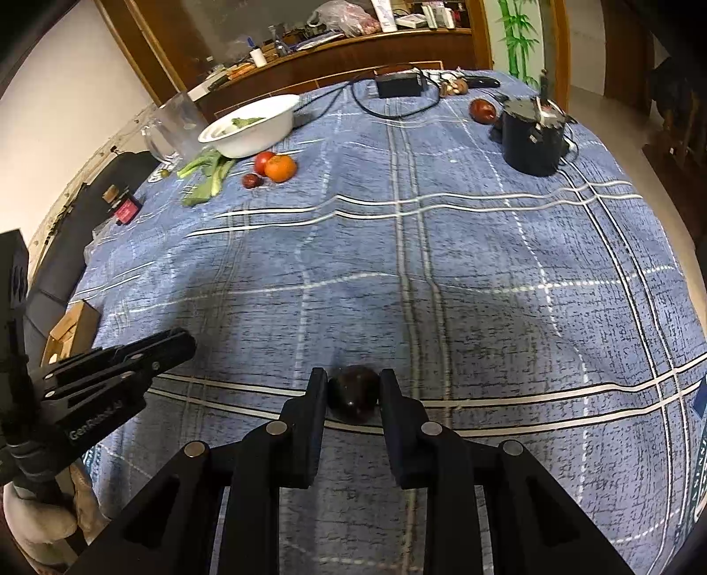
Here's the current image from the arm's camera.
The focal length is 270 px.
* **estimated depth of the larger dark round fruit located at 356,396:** 110 mm.
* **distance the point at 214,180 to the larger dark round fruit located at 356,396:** 332 mm.
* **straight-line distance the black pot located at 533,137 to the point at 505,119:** 49 mm.
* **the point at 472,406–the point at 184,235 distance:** 323 mm.
